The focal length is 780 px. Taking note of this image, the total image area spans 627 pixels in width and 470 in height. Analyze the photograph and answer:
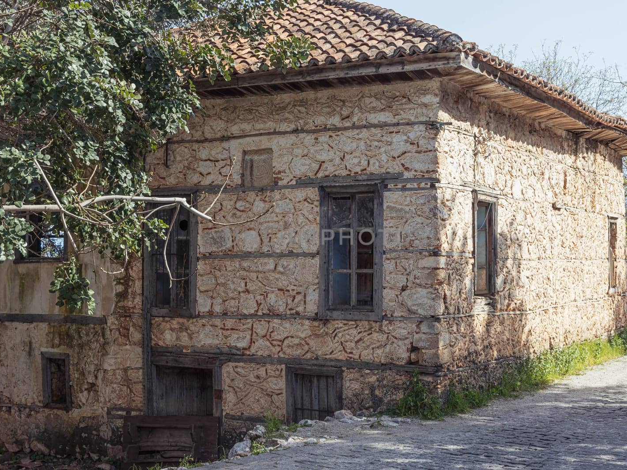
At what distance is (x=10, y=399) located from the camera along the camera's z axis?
38.3 feet

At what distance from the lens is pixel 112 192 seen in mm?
8415

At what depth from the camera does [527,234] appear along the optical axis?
438 inches

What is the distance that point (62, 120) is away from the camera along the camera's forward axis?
27.2 feet

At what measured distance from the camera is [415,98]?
355 inches

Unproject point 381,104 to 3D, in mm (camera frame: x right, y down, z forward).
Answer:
(801, -1534, 9161)

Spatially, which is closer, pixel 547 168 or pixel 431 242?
pixel 431 242

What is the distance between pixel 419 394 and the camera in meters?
8.78

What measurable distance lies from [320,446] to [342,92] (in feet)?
13.9

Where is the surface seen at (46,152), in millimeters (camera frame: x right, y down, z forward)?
(-2848, -884, 8386)

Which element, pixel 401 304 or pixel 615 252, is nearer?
pixel 401 304

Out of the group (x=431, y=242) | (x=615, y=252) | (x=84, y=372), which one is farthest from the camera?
(x=615, y=252)

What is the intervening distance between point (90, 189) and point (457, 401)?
5.50m

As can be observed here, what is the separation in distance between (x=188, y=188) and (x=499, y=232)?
13.6ft

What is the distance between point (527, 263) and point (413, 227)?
2.88m

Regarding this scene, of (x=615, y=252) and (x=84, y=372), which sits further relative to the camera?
(x=615, y=252)

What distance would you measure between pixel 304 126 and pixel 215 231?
1795 mm

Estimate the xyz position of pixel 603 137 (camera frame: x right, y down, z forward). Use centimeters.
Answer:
(522, -175, 1399)

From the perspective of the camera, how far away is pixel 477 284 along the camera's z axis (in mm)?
10142

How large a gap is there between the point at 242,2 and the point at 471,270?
418cm

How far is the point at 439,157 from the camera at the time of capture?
896 centimetres

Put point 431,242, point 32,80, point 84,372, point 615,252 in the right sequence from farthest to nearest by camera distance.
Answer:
point 615,252 → point 84,372 → point 431,242 → point 32,80

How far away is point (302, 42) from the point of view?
880 centimetres
